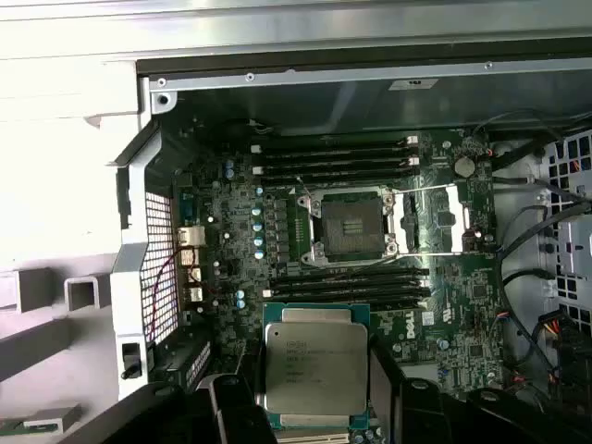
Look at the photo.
real distance the spot at (458, 392) to the cpu cover seen at (439, 217) = 17 cm
real distance the spot at (472, 230) to the spot at (123, 353) = 32 cm
real distance the spot at (475, 206) to the spot at (107, 228) = 37 cm
real distance the spot at (190, 95) to the spot at (51, 307) = 27 cm
camera depth of the cpu cover seen at (439, 217) = 36 cm
